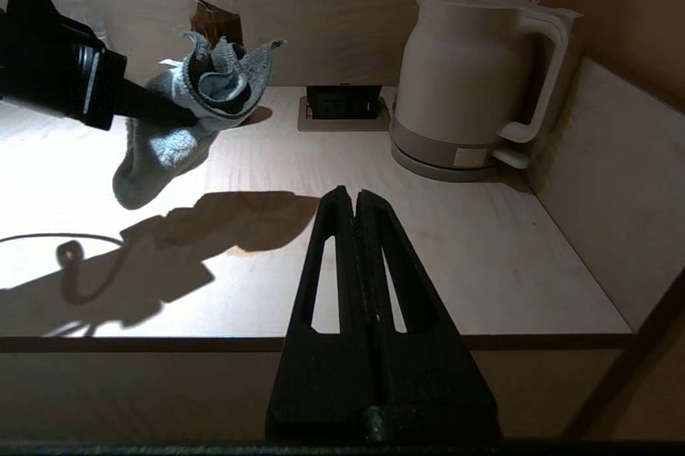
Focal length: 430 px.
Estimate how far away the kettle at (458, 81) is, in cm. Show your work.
Physical size: about 16.9 cm
Edges: (400, 71), (560, 101)
Apparent size = sqrt((560 - 400)^2 + (101 - 71)^2) = 163 px
Distance from the camera = focal length * physical size / apparent size = 430 * 16.9 / 163 = 44.6 cm
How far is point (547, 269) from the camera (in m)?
0.390
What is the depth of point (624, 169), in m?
0.342
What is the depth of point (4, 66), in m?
0.259
